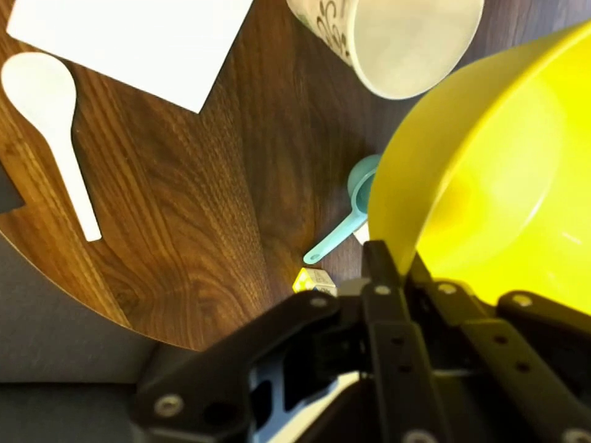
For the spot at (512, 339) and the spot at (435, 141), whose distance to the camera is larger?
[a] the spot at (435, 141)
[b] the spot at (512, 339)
[a]
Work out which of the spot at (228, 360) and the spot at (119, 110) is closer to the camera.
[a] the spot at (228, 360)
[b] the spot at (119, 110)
[a]
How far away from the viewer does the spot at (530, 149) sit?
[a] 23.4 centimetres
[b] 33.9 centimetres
[a]
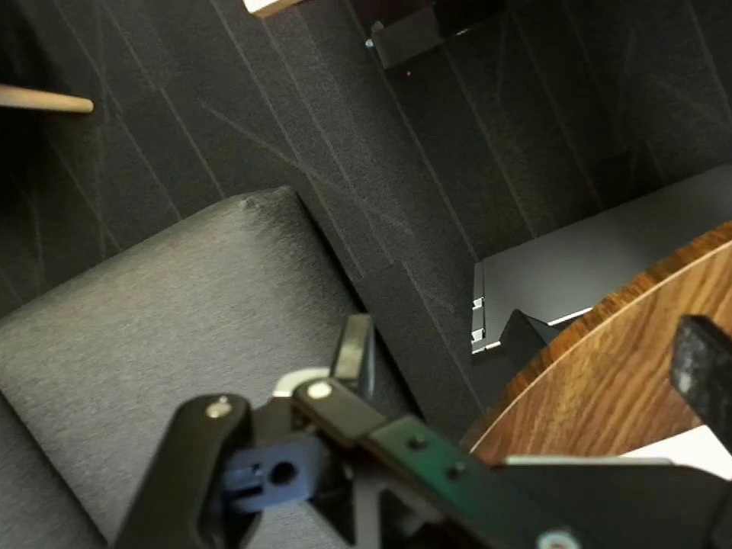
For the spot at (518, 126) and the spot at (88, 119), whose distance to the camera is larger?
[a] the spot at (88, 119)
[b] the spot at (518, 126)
[a]
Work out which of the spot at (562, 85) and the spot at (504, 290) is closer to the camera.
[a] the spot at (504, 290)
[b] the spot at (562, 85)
[a]
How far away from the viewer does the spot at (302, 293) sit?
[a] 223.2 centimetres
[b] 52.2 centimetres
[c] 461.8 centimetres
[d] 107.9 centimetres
[d]
